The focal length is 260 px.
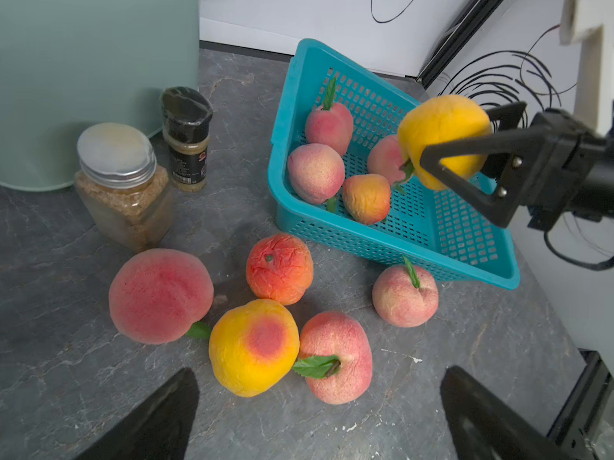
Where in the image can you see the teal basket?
(351, 234)

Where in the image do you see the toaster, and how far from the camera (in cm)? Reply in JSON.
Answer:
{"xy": [73, 80], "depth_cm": 19.6}

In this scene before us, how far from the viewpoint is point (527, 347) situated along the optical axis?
1.444 ft

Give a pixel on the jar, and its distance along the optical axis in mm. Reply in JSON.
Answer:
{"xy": [119, 179], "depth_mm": 178}

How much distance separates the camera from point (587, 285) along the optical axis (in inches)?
20.15

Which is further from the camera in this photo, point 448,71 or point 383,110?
point 448,71

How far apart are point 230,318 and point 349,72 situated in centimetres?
34.4

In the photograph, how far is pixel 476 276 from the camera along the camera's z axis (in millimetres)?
293

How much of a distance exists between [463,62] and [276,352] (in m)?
0.791

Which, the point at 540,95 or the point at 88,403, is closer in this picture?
the point at 88,403

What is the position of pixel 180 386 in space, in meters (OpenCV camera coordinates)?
(-0.041, 0.048, 0.085)

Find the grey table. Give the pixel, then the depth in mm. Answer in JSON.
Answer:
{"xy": [33, 358], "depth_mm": 208}

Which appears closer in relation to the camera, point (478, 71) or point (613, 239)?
point (613, 239)

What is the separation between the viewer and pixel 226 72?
0.412m

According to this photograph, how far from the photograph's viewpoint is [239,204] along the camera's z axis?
1.080ft

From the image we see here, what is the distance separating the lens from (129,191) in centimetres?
19.2

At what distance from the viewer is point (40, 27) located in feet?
0.539

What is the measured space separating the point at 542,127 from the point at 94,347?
371 mm

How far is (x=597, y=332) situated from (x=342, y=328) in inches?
25.56

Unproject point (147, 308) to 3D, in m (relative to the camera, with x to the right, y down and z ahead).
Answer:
(-0.114, 0.053, 0.190)

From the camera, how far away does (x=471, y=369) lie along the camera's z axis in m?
0.371
